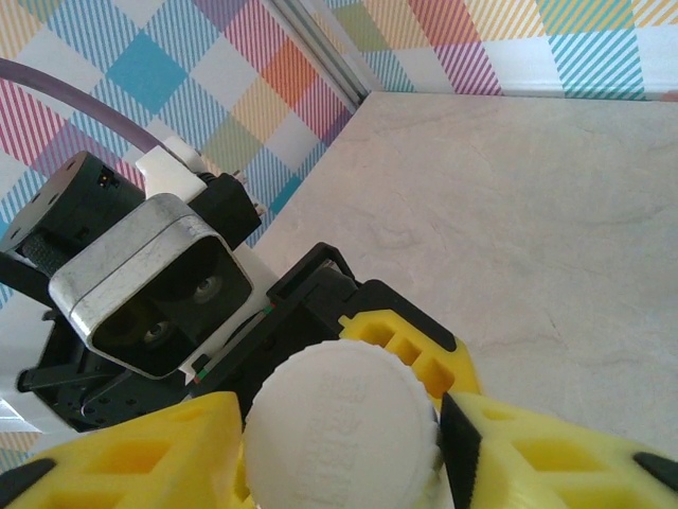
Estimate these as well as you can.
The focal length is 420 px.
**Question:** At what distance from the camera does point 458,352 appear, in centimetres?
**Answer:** roughly 13.3 cm

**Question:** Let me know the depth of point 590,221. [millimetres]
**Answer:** roughly 397 mm

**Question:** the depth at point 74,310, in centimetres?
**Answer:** roughly 9.9 cm

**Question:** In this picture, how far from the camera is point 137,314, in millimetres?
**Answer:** roughly 105 mm

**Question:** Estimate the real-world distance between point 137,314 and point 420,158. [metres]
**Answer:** roughly 0.548 m

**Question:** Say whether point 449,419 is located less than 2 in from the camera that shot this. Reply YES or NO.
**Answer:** NO

